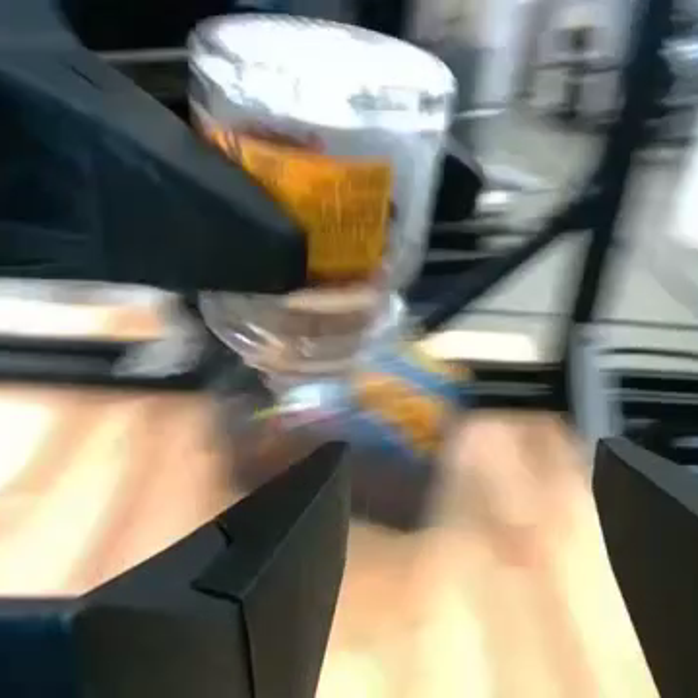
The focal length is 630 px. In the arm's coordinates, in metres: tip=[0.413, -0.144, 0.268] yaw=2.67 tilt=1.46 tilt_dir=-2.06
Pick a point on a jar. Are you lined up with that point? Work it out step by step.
Jar: at (320, 97)
Spot straight below the gripper: below the picture
Offset right in the picture ~ -0.030 m
Offset up in the picture ~ 0.000 m
Picture right, in the arm's axes = (cos(yaw), sin(yaw)) = (cos(2.67), sin(2.67)) = (-0.891, 0.454)
Picture up, in the arm's axes = (-sin(yaw), cos(yaw)) = (-0.454, -0.891)
Move = offset right * picture right + offset up * picture up = -0.030 * (-0.891, 0.454) + 0.000 * (-0.454, -0.891) = (0.027, -0.014) m
New position = tip + move = (0.413, -0.144) + (0.027, -0.014) = (0.440, -0.158) m
Length of the move = sqrt(0.027**2 + (-0.014)**2) = 0.030 m
Lined up (within 0.02 m)? 0.030 >= 0.02, so no
